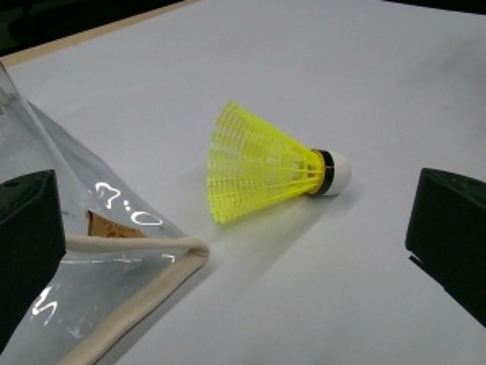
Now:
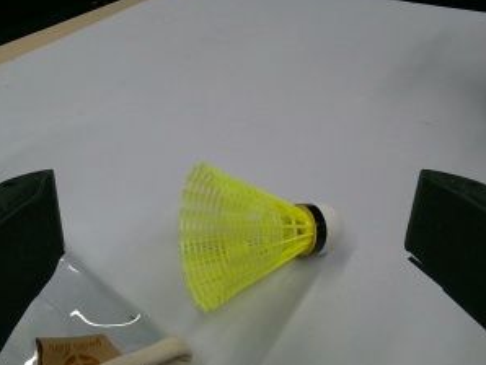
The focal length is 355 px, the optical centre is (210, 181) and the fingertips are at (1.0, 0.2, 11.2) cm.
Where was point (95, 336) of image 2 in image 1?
[131, 228]
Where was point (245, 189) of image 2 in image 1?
[267, 132]
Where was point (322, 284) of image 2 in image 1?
[327, 220]
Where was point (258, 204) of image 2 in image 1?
[276, 146]
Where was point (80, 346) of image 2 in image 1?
[120, 228]
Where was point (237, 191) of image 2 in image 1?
[259, 134]
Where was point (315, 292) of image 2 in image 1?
[320, 226]
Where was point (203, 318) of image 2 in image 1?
[222, 233]
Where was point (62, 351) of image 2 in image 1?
[107, 224]
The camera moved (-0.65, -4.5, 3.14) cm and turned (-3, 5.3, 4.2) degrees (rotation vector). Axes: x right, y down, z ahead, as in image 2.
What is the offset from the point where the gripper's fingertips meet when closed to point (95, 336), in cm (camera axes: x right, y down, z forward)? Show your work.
Same point in image 1: (131, 228)
Lens distortion: small
With the camera's turn undone = (131, 228) rotated by (3, -5.3, -4.2) degrees = (99, 217)
Shift in y = 217 − 336 = -119 px
Pixels from centre = 217 − 181 = 36 px
Depth = (focal length × move down − pixels from centre × move ahead) / shift = (355 × (-4.5) − 36 × 3.14) / (-119) = (-1597.5 − 113.04) / (-119) = -1710.54 / (-119) = 14.4 cm
Right of the camera = (x − centre x) × depth / focal length = (95 − 210) × 14.4 / 355 = -4.7 cm
Down from the camera = (y − centre y) × depth / focal length = (336 − 181) × 14.4 / 355 = 6.3 cm
Offset = (right, down, depth) − fingertips = (-4.7, 6.3, 14.4) − (1.0, 0.2, 11.2) = (-5.7, 6.1, 3.2) cm
Is that point where the fingertips would close? no
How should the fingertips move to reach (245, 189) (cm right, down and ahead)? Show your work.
Same point in image 1: (267, 132)
Lens distortion: small
With the camera's turn undone = (267, 132) rotated by (3, -5.3, -4.2) degrees = (230, 111)
Shift in y = 111 − 189 = -78 px
Pixels from centre = 111 − 181 = -70 px
Depth = (focal length × move down − pixels from centre × move ahead) / shift = (355 × (-4.5) − (-70) × 3.14) / (-78) = (-1597.5 − (-219.8)) / (-78) = -1377.7 / (-78) = 17.7 cm
Right of the camera = (x − centre x) × depth / focal length = (245 − 210) × 17.7 / 355 = 1.7 cm
Down from the camera = (y − centre y) × depth / focal length = (189 − 181) × 17.7 / 355 = 0.4 cm
Offset = (right, down, depth) − fingertips = (1.7, 0.4, 17.7) − (1.0, 0.2, 11.2) = (0.7, 0.2, 6.5) cm
Is that point where the fingertips would close? no
